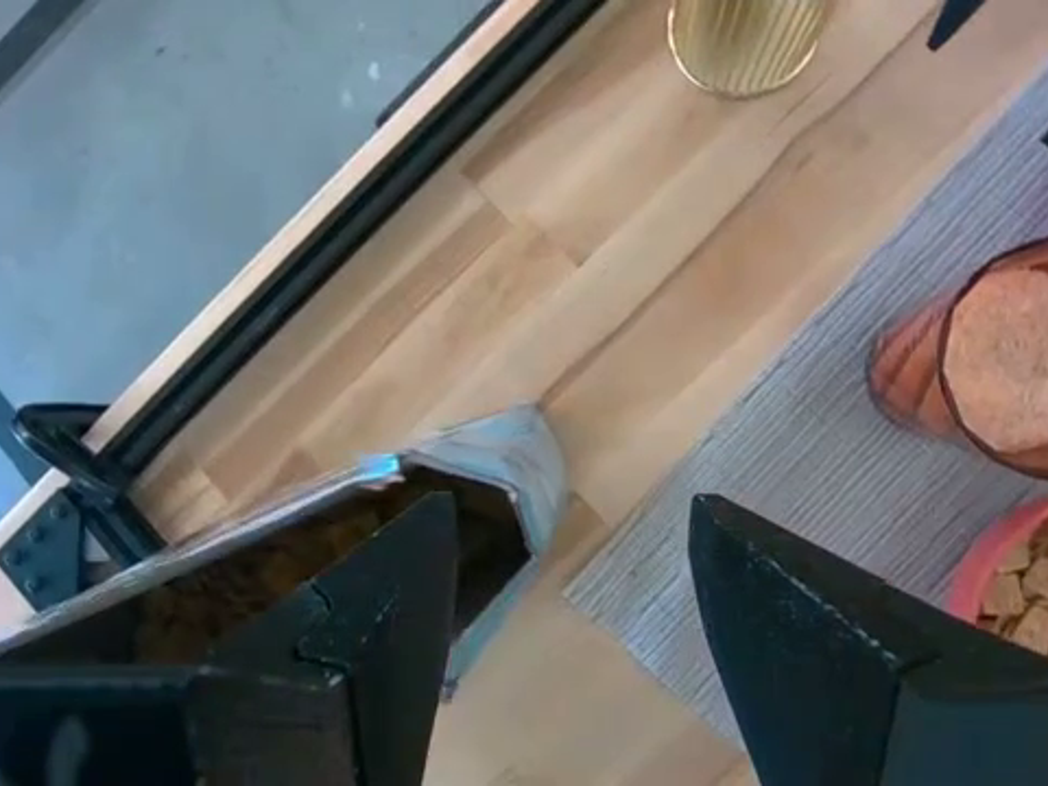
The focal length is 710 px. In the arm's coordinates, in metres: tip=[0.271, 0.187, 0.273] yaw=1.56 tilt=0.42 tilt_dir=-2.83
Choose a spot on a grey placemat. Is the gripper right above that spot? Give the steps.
Grey placemat: pixel (876, 490)
Going straight down, the gripper lands at: (606, 461)
Gap right in the image ≈ 0.141 m
Gap up in the image ≈ -0.015 m
Image right, in the arm's axes = (cos(yaw), sin(yaw)) = (cos(1.56), sin(1.56)) = (0.011, 1.000)
Image up, in the arm's axes = (-sin(yaw), cos(yaw)) = (-1.000, 0.011)
Move = gap right * image right + gap up * image up = 0.141 * (0.011, 1.000) + (-0.015) * (-1.000, 0.011) = (0.017, 0.141) m
New position = tip + move = (0.271, 0.187) + (0.017, 0.141) = (0.288, 0.328) m
Length of the move = sqrt(0.017^2 + 0.141^2) = 0.142 m
Lined up (within 0.02 m)? 0.142 >= 0.02, so no
